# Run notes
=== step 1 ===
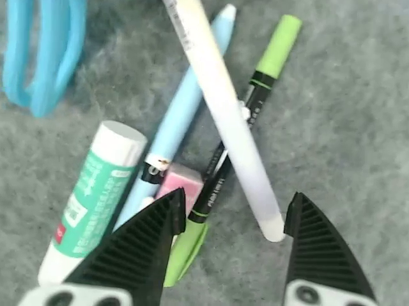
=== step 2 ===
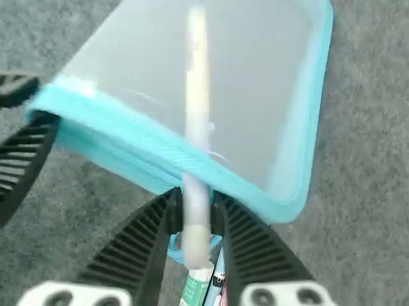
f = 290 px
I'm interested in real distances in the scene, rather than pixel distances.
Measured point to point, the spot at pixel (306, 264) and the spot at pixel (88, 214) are 0.199 m apart.
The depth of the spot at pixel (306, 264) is 0.264 m.
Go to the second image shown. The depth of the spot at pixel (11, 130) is 0.233 m.
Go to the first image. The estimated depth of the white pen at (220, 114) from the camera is 0.118 m.
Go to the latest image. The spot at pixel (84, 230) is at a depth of 0.245 m.
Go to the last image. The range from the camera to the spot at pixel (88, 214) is 0.244 m.
